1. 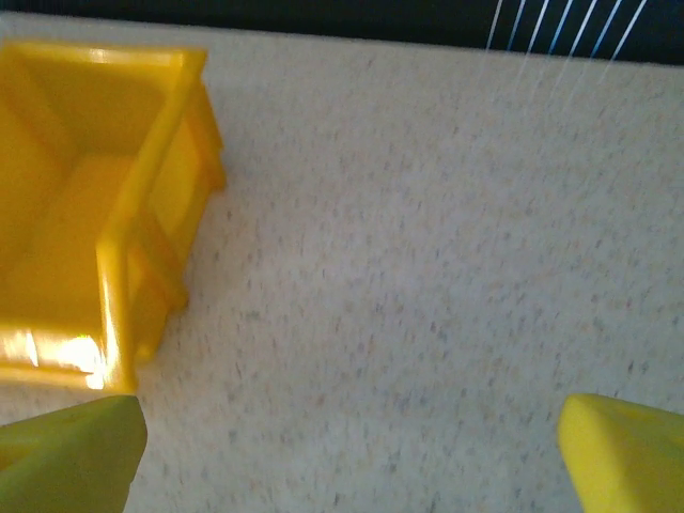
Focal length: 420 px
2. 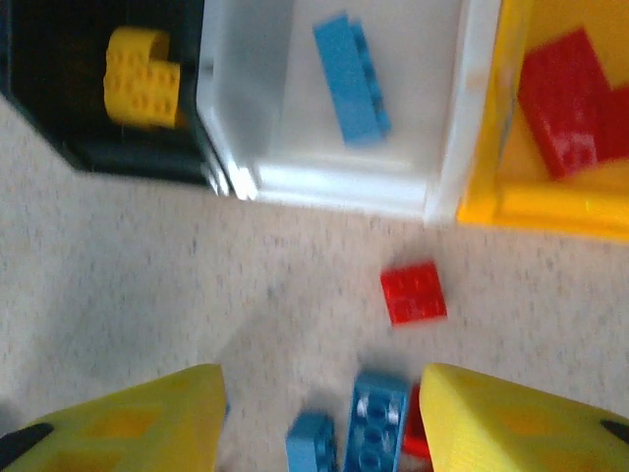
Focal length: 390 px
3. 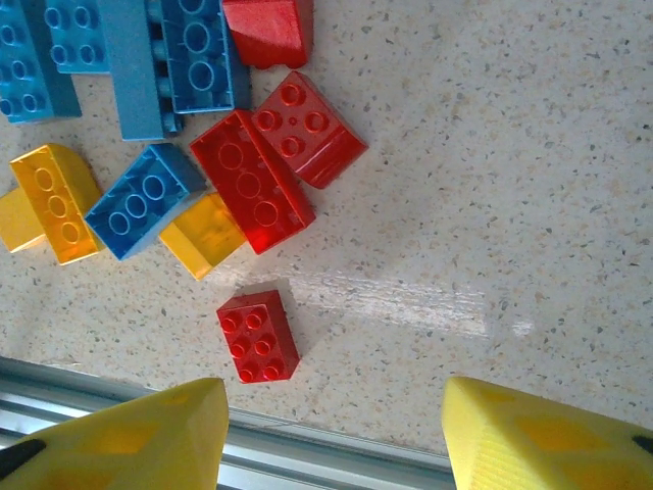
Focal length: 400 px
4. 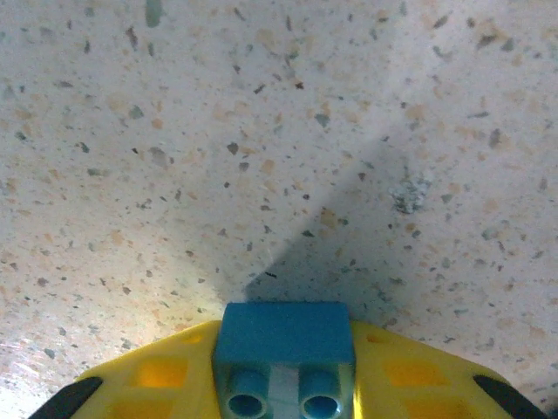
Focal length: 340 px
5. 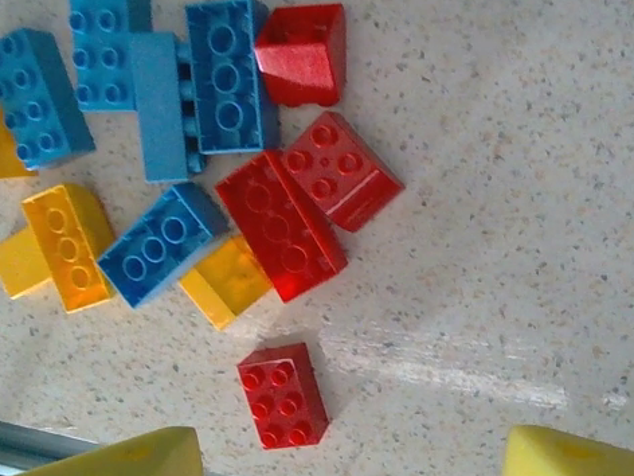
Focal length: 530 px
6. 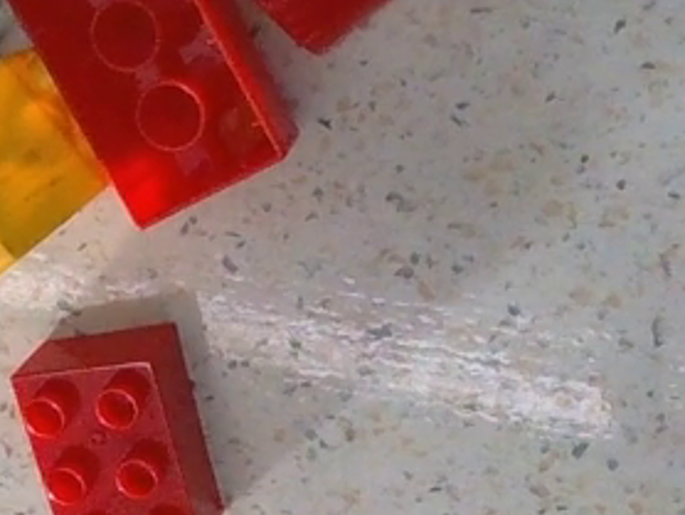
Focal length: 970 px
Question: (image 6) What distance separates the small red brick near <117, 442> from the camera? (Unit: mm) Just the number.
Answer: 195

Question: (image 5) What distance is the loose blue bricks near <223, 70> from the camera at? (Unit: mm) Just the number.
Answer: 237

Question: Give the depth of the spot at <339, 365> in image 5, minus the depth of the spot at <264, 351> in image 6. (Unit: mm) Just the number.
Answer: 62

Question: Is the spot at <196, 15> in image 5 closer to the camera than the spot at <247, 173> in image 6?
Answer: No

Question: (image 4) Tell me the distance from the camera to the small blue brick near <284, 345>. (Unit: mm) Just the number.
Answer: 77

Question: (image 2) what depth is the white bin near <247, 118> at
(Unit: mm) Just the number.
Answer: 199

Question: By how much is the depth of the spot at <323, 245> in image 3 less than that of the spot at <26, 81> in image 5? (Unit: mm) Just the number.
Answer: 47

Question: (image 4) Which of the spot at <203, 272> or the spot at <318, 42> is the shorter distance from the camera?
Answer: spot at <318, 42>

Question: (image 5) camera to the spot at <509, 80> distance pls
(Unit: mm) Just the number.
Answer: 219

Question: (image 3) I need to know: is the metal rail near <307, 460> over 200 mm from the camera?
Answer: Yes

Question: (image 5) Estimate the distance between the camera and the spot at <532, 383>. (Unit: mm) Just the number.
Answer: 240

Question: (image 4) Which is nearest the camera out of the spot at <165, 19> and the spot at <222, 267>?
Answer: spot at <165, 19>

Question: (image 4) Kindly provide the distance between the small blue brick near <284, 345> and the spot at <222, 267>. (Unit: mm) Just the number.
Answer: 25

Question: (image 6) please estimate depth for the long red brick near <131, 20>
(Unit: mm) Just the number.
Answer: 164

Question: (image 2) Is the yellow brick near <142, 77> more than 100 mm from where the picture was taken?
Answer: Yes

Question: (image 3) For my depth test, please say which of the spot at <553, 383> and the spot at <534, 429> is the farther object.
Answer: spot at <553, 383>

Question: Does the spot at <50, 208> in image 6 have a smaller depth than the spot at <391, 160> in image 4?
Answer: No

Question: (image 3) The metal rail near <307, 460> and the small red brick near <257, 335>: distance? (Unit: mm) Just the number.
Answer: 109

